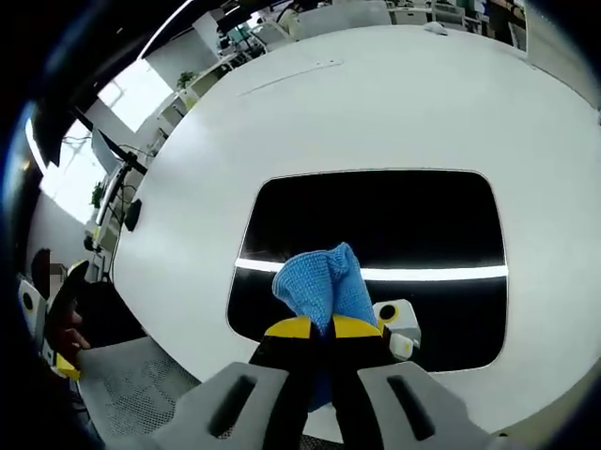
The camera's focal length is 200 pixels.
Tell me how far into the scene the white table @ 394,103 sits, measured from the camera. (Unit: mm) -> About 211 mm from the camera.
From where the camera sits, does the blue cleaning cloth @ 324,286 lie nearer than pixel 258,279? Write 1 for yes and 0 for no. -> 1
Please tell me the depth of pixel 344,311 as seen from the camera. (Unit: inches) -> About 4.0 in from the camera.
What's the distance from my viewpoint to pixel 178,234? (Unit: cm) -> It's 25.1 cm away.
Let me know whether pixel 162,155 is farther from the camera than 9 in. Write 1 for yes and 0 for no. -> 1
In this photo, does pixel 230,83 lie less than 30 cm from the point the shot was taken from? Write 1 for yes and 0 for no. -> 0
